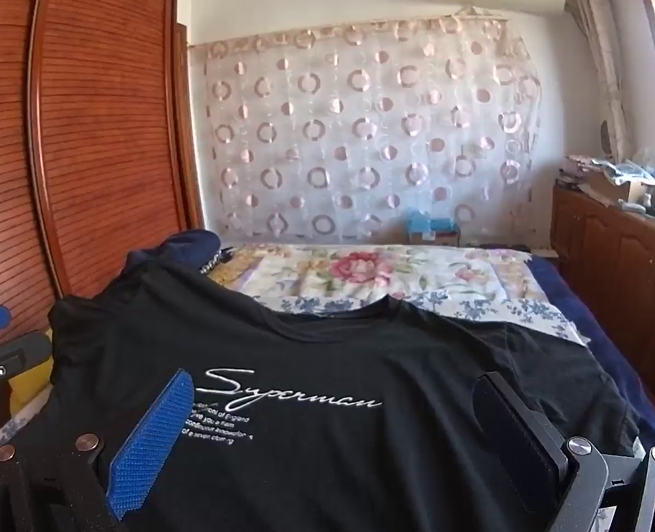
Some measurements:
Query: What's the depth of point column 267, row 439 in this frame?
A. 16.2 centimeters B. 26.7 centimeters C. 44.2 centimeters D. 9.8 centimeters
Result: B
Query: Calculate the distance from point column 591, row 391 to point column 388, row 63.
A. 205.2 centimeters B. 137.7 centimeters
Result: A
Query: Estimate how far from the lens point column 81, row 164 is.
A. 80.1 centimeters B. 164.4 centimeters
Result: A
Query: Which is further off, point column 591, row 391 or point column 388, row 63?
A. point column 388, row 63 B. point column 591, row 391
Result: A
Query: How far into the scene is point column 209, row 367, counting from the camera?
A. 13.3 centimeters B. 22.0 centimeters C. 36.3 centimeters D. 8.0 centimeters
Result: C
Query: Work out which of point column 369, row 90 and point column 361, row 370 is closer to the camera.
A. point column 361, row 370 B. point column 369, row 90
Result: A
